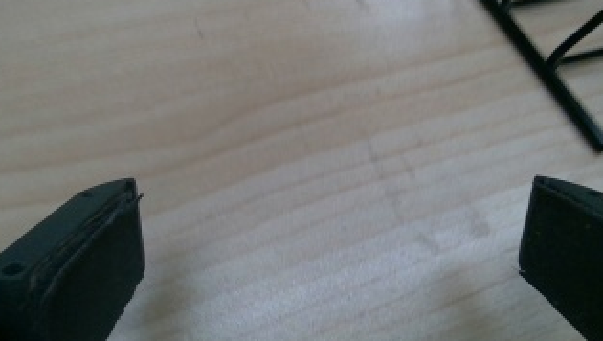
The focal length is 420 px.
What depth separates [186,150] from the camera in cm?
13.1

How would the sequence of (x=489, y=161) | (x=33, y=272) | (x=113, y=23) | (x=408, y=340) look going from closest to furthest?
1. (x=33, y=272)
2. (x=408, y=340)
3. (x=489, y=161)
4. (x=113, y=23)

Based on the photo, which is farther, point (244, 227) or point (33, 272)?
point (244, 227)

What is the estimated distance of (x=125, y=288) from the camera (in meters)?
0.08

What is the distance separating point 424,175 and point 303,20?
0.249 ft

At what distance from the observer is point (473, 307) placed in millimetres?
111

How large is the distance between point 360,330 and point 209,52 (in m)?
0.11

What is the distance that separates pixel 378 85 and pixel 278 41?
4.1 cm

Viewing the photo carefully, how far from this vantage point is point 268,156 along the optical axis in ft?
0.43

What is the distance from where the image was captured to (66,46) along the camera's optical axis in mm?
149

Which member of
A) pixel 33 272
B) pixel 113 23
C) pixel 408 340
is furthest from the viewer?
pixel 113 23

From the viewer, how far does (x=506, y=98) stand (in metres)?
0.14

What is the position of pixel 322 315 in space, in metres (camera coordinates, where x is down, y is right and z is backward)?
(0.038, 0.005, -0.109)

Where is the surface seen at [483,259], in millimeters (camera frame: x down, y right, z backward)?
(25, 51, -118)

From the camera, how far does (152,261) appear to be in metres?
0.11

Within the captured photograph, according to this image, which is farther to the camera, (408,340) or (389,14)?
(389,14)

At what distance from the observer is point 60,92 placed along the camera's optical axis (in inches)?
5.48

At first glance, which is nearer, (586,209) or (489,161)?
(586,209)

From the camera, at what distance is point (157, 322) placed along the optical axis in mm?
106

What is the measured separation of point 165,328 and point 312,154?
6.6 cm

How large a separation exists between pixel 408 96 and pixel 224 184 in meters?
0.07

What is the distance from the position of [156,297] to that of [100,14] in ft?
0.37

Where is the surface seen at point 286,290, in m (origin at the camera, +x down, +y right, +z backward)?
(0.032, -0.004, -0.112)
